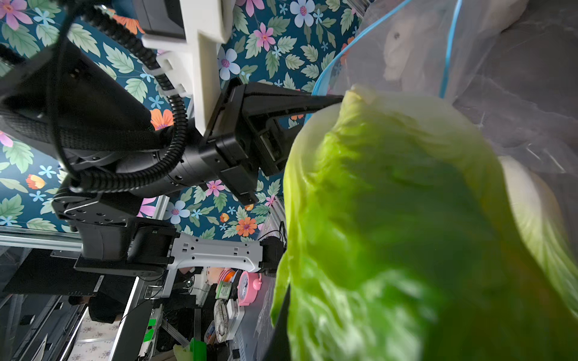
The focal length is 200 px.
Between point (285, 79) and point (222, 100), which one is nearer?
point (222, 100)

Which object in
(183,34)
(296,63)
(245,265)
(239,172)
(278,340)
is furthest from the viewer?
(296,63)

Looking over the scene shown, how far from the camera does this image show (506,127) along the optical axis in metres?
0.297

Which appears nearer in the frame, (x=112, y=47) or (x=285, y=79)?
(x=112, y=47)

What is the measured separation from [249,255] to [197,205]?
1.228 feet

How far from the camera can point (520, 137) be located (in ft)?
0.926

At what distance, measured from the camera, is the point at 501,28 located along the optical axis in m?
0.318

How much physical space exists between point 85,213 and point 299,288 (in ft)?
0.783

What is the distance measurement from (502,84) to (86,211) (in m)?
0.560

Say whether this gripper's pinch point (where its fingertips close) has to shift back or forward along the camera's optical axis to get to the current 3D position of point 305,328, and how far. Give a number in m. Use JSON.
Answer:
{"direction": "back", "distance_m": 0.032}

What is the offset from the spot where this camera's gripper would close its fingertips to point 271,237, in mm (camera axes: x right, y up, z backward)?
(-74, -109, -471)

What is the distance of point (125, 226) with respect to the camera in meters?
0.217

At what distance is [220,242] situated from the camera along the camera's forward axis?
18.54 inches

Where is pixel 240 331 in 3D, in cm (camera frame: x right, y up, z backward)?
(-22.8, -57.8, -79.9)

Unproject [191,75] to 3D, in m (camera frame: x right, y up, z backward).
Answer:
(-0.066, 0.057, -0.123)

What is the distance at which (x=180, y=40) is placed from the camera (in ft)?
0.358

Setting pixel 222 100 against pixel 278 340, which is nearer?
pixel 278 340

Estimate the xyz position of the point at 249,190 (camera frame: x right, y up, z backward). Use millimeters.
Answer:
(-41, -11, -168)

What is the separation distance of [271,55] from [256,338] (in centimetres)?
90.2

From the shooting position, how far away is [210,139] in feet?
0.457

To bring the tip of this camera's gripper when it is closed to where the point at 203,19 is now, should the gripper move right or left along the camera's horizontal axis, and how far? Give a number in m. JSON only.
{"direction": "left", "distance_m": 0.051}

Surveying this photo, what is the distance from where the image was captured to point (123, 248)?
254mm

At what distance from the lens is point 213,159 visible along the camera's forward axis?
0.141 m

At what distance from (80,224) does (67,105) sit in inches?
5.66

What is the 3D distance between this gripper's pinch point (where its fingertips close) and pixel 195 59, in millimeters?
128

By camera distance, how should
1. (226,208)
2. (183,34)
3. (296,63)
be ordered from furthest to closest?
(226,208)
(296,63)
(183,34)

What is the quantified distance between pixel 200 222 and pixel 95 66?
73.2 centimetres
